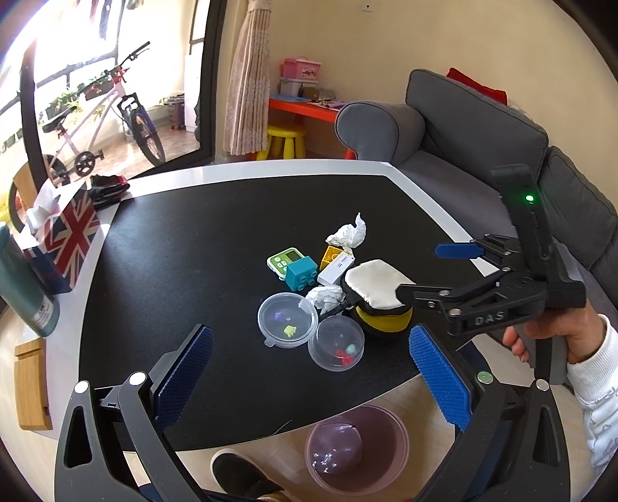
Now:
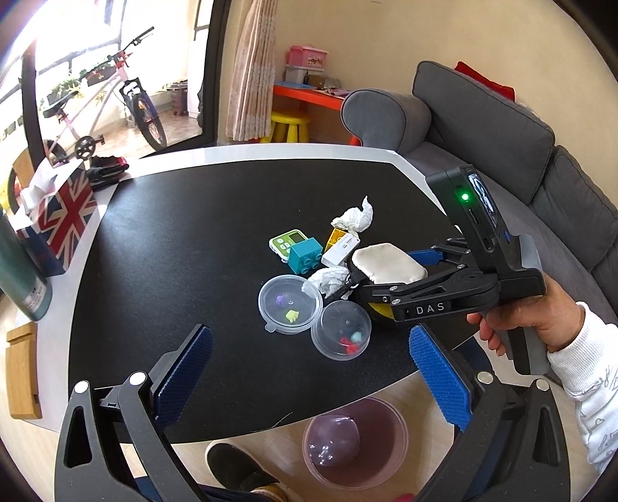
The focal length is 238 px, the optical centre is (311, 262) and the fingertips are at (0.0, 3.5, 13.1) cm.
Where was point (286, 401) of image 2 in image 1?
[285, 409]
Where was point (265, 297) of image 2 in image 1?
[264, 313]
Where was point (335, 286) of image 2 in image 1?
[329, 304]
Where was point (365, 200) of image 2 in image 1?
[358, 217]
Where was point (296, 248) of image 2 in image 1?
[292, 267]
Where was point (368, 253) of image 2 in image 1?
[361, 270]
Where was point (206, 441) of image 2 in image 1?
[210, 447]
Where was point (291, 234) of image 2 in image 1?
[288, 252]
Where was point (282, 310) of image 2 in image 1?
[281, 326]
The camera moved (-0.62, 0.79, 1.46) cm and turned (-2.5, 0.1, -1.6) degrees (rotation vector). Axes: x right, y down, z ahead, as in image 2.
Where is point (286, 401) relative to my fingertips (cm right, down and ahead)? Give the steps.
In image 1: (285, 409)
Lens distortion: too large to triangulate
Depth by eye ≈ 17.9 cm
Right of the camera ≈ -2.2 cm
Down from the camera ≈ 11.9 cm
From the fingertips = (right, down, depth) - fingertips = (-2.2, 11.9, 17.9) - (0.0, 3.5, 13.1) = (-2.2, 8.4, 4.8) cm
Is that point where the fingertips would close? no
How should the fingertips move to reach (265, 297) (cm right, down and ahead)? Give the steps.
In image 1: (264, 313)
Lens distortion: small
Without the rotation = (264, 313) rotated by (2.5, -0.1, 1.6) degrees = (263, 301)
Parallax in y = 301 - 297 = 4 px, too small to triangulate
Depth by eye ≈ 22.1 cm
Right of the camera = (x - centre x) · depth / focal length = (265 - 311) · 22.1 / 238 = -4.3 cm
Down from the camera = (y - centre y) · depth / focal length = (297 - 262) · 22.1 / 238 = 3.2 cm
From the fingertips = (right, down, depth) - fingertips = (-4.3, 3.2, 22.1) - (0.0, 3.5, 13.1) = (-4.3, -0.3, 9.0) cm
Is that point where the fingertips would close? no
